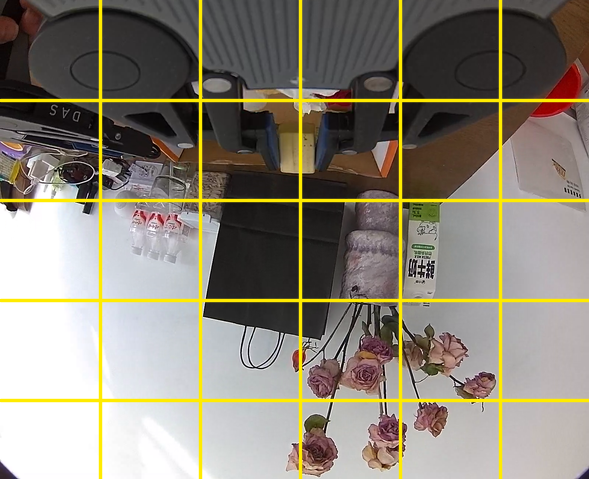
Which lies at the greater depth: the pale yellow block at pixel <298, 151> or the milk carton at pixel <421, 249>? The milk carton.
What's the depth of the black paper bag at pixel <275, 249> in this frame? 55.9 centimetres.
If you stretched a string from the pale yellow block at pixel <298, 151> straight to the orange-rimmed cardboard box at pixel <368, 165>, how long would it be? 25.9 centimetres.
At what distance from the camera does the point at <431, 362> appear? 40.2 centimetres.
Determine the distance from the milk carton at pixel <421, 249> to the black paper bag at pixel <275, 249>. 31.2 centimetres.
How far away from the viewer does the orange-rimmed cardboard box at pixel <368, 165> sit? 36.4 centimetres.
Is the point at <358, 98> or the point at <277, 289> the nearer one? The point at <358, 98>.
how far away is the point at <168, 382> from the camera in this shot 60.4 centimetres.
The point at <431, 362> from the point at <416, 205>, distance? 33.6 centimetres.
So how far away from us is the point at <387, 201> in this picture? 56.4 centimetres.
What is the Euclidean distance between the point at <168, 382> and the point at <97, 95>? 76.5 centimetres.
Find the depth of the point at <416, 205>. 57.2 centimetres.
